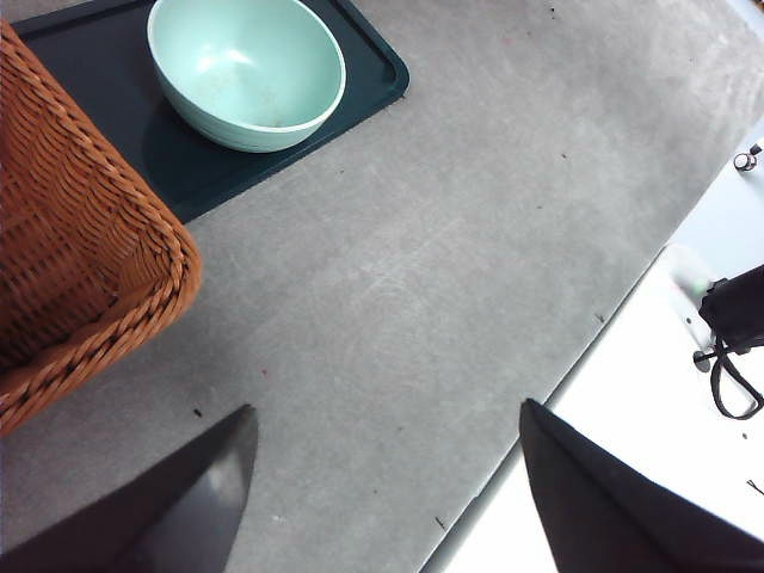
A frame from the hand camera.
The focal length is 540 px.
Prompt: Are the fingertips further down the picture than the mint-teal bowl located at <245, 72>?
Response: yes

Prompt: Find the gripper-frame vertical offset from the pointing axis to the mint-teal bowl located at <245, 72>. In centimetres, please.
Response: up by 8cm

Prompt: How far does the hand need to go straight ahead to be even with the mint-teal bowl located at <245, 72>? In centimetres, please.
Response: about 32cm

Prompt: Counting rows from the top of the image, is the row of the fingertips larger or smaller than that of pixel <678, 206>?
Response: larger

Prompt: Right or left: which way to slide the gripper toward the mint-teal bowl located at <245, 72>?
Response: left

